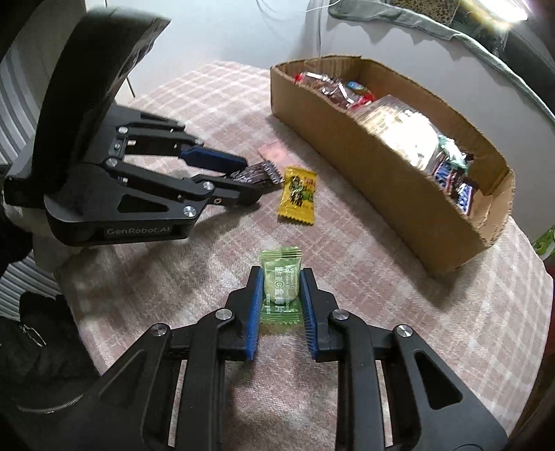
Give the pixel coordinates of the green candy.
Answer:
(281,284)

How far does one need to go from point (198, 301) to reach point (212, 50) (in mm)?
532

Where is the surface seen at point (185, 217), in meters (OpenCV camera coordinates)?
(-0.048, -0.001, 0.102)

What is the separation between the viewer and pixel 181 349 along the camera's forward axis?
0.200 feet

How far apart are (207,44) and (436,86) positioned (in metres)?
0.624

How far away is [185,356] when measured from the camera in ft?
0.201

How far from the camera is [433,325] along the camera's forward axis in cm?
11.4

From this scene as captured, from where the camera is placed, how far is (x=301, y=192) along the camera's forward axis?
6.54 inches

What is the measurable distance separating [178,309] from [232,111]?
0.231 meters

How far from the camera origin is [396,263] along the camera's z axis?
0.142 meters

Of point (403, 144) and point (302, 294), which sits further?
point (403, 144)

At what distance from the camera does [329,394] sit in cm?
9.5

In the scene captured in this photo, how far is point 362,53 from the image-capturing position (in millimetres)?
492

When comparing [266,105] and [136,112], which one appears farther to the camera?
[266,105]

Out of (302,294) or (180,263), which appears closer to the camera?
(302,294)

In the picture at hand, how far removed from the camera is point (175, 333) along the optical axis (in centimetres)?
6.7

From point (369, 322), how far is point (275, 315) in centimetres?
6.4

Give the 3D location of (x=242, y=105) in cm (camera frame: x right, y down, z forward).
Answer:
(-4.8, -14.9, 25.1)
